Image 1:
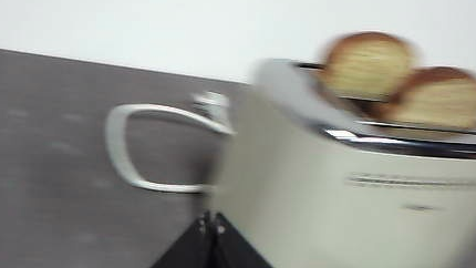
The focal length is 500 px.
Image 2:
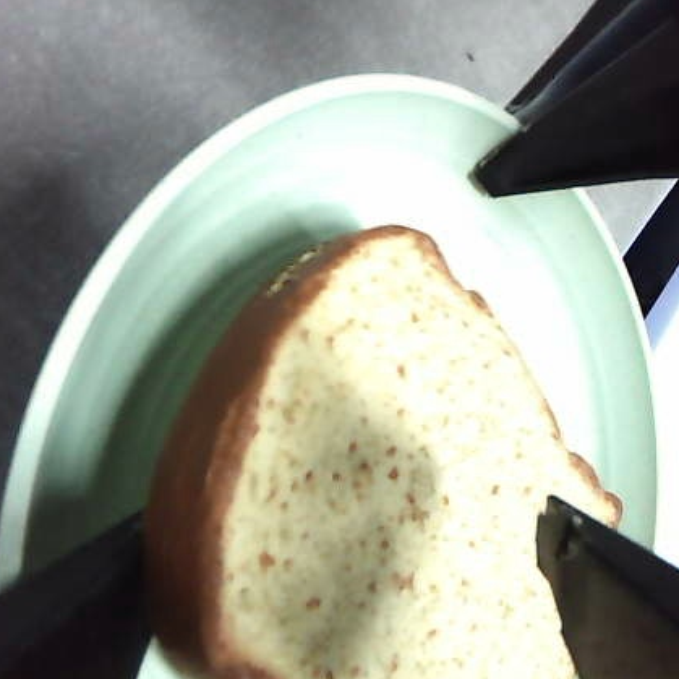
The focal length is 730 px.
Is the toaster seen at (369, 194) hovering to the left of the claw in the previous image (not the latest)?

no

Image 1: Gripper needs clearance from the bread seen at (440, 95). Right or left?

left

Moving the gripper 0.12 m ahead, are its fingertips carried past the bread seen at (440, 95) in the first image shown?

no

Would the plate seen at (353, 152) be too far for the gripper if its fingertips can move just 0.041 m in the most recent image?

yes

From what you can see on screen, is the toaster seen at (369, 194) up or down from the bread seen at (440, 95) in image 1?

down

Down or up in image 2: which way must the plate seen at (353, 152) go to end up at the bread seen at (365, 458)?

down

